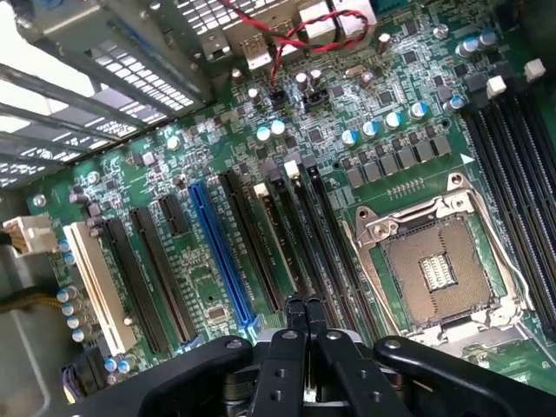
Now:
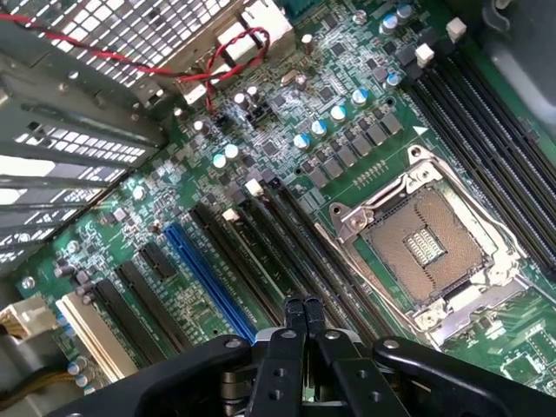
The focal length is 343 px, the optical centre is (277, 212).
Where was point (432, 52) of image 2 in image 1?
[504, 86]
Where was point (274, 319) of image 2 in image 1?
[274, 302]
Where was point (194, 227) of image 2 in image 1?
[218, 191]
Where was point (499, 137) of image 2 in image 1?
[541, 187]
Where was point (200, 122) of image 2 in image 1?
[255, 90]
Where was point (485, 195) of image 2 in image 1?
[510, 240]
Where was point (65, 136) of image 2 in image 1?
[131, 65]
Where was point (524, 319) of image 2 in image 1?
[511, 367]
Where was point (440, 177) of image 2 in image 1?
[471, 210]
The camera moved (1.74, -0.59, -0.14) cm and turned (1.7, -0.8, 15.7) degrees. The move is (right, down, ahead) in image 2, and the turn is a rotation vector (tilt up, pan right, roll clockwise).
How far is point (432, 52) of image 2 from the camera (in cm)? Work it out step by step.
Match in image 1: (504, 86)
Lens distortion: small
Without the rotation = (504, 86) rotated by (-1.7, 0.8, -15.7) degrees = (467, 39)
Parallax in x = 467 − 432 = 35 px
Pixels from centre = 467 − 277 = 190 px
Depth = (focal length × move right − pixels from centre × move ahead) ÷ parallax = (343 × 1.74 − 190 × (-0.14)) ÷ 35 = (596.82 − (-26.6)) ÷ 35 = 623.42 ÷ 35 = 17.8 cm
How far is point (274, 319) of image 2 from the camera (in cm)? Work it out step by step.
Match in image 1: (274, 302)
Lens distortion: small
Without the rotation = (274, 302) rotated by (-1.7, 0.8, -15.7) degrees = (305, 310)
Parallax in x = 305 − 274 = 31 px
Pixels from centre = 305 − 277 = 28 px
Depth = (focal length × move right − pixels from centre × move ahead) ÷ parallax = (343 × 1.74 − 28 × (-0.14)) ÷ 31 = (596.82 − (-3.92)) ÷ 31 = 600.74 ÷ 31 = 19.4 cm
